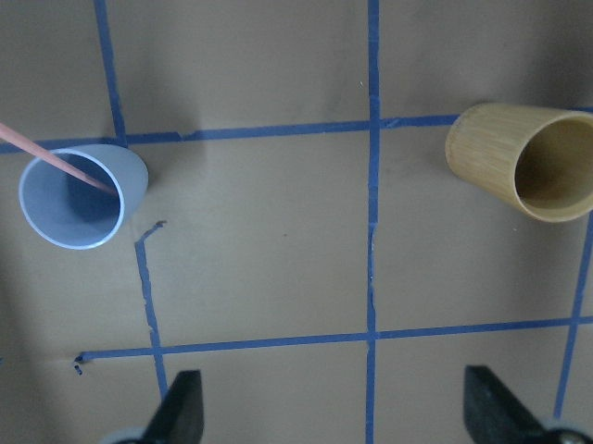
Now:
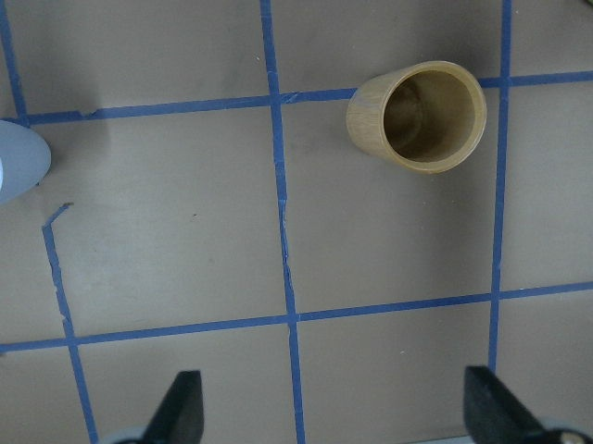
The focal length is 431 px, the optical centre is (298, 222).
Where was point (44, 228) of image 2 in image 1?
[137, 244]
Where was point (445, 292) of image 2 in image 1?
[525, 316]
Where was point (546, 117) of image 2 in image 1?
out of view
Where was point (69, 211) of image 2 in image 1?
[163, 229]
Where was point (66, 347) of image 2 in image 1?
[151, 356]
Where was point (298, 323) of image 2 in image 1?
[377, 340]
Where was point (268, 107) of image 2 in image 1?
[367, 132]
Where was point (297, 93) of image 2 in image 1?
[398, 119]
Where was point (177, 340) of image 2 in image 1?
[259, 353]
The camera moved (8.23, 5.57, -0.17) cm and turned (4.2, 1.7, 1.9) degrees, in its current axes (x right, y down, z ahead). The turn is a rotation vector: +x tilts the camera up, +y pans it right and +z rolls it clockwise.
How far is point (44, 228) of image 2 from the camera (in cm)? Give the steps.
Match in image 1: (137, 244)
Lens distortion: small
Without the rotation = (137, 244) rotated by (-4.2, -1.7, -1.9) degrees = (122, 282)
Parallax in x = 122 - 44 = 78 px
Pixels from centre = 122 - 298 = -176 px
Depth = (focal length * move right - pixels from centre * move ahead) / parallax = (431 * 8.23 - (-176) * (-0.17)) / 78 = (3547.13 - 29.92) / 78 = 3517.21 / 78 = 45.1 cm
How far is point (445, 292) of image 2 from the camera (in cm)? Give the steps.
Match in image 1: (525, 316)
Lens distortion: small
Without the rotation = (525, 316) rotated by (-4.2, -1.7, -1.9) degrees = (516, 341)
Parallax in x = 516 - 445 = 71 px
Pixels from centre = 516 - 298 = 218 px
Depth = (focal length * move right - pixels from centre * move ahead) / parallax = (431 * 8.23 - 218 * (-0.17)) / 71 = (3547.13 - (-37.06)) / 71 = 3584.19 / 71 = 50.5 cm
